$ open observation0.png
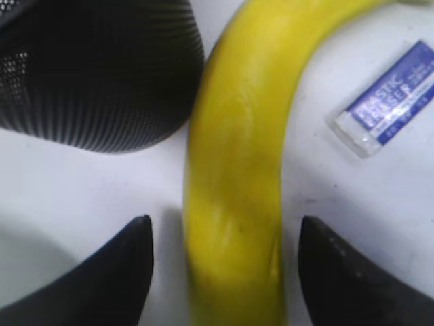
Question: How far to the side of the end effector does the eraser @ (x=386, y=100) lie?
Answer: Roughly 2.5 inches to the right for the eraser @ (x=386, y=100).

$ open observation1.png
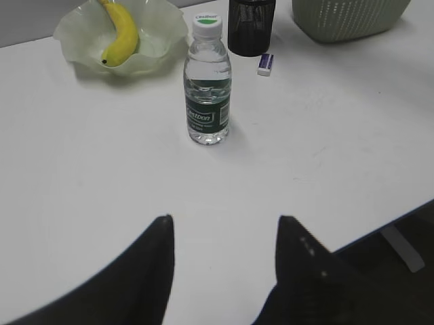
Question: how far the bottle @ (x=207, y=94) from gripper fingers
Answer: approx 11.0 inches

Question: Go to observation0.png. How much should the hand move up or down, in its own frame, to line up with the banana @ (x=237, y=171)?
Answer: You need 1.3 inches up.

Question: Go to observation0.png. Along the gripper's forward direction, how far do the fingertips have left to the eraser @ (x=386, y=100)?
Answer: Around 1.2 inches to go.

